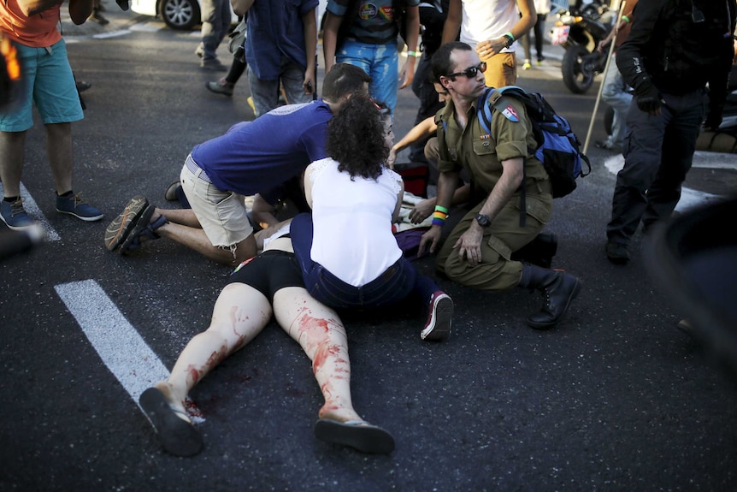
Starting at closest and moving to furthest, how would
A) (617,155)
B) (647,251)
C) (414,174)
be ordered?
(647,251), (414,174), (617,155)

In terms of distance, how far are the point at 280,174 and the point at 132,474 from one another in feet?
5.68

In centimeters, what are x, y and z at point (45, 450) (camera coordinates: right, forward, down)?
(-108, 228, 68)

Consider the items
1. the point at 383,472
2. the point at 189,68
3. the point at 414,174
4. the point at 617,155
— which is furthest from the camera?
the point at 189,68

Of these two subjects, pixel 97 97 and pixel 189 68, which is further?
pixel 189 68

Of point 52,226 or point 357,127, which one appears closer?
point 357,127

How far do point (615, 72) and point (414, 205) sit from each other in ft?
8.72

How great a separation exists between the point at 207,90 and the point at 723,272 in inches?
254

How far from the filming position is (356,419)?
2.37 m

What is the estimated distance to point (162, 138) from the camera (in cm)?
564

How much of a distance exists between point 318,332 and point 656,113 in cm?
240

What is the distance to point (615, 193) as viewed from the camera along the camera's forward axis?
13.7ft

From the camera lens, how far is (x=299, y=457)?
238 centimetres

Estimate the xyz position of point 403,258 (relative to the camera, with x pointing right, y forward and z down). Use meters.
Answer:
(0.16, 3.10, 0.06)

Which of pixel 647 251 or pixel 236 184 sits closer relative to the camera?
pixel 647 251

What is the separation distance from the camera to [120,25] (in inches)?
412

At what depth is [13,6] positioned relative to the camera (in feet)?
11.2

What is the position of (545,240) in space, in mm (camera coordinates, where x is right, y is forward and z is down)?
(983, 3777, -33)

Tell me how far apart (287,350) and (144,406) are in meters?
0.79

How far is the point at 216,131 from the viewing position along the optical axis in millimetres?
6008

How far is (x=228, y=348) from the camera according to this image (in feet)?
9.04

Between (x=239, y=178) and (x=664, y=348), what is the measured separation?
7.46 feet

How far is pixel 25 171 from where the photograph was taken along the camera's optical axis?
457 centimetres
